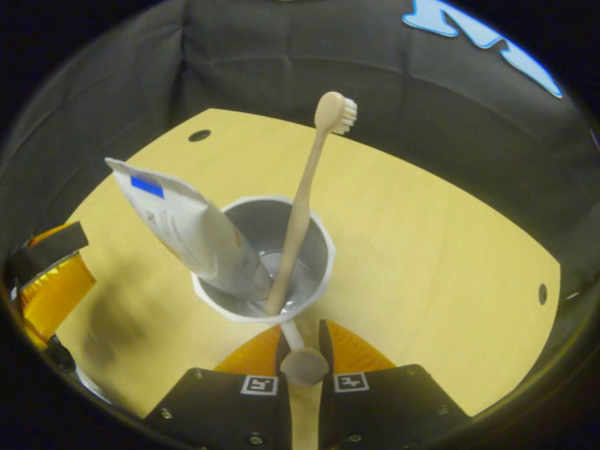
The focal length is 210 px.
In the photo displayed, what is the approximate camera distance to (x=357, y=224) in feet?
0.885

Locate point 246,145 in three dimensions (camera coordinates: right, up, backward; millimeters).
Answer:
(-104, 176, -372)

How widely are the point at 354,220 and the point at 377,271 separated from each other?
84mm

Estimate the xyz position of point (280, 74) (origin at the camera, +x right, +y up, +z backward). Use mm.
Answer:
(-57, 486, -443)

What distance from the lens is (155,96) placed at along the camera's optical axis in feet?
1.616

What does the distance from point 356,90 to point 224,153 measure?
0.347m

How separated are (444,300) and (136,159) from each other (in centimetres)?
66.8

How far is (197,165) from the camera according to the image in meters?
0.341

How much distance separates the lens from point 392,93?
1.118 feet

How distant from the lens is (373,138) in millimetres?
461

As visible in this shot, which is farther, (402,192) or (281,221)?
(402,192)

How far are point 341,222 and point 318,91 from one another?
1.401 ft

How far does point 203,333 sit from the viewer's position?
0.608ft

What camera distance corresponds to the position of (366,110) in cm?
41.4

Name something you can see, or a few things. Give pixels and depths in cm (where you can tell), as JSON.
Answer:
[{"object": "cup", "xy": [264, 258]}, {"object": "toothpaste", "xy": [188, 232]}, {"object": "toothbrush", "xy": [301, 203], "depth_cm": 11.0}, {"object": "desk", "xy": [438, 248], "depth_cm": 24.3}]

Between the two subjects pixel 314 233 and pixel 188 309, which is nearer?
pixel 314 233

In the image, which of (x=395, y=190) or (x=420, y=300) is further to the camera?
(x=395, y=190)

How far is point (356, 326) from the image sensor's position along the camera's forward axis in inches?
7.66
